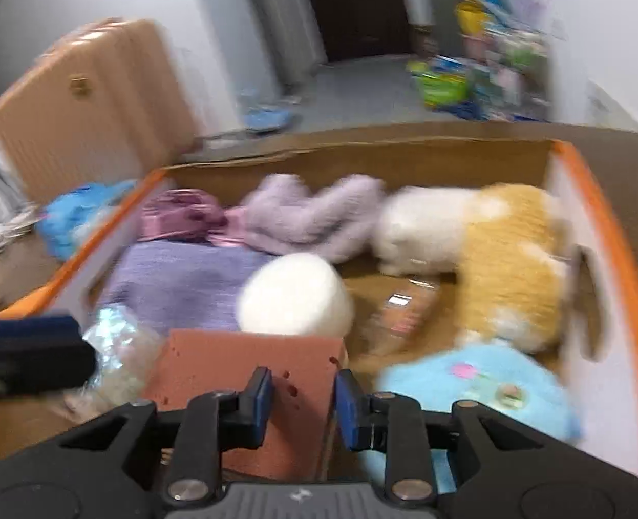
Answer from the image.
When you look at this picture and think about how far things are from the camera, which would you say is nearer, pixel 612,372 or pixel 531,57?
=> pixel 612,372
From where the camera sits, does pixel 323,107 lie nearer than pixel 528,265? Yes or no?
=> no
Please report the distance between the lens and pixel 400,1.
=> approx. 3.51 m
